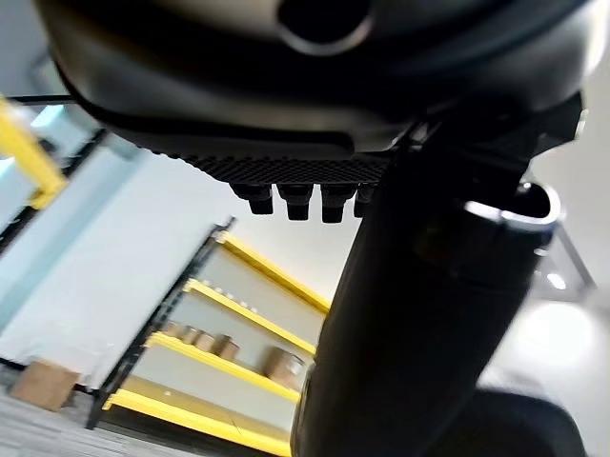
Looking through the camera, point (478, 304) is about 6.2 cm away.
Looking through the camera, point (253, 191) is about 11.9 cm away.
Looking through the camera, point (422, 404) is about 7.4 cm away.
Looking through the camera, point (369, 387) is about 7.5 cm away.
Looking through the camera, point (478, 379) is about 7.2 cm away.
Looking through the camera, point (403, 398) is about 7.4 cm away.
